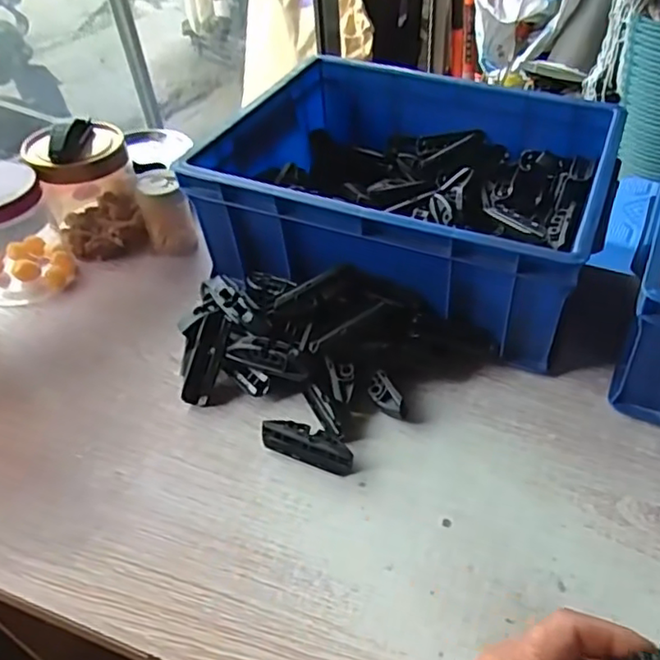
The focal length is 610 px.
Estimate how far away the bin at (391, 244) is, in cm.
58.7
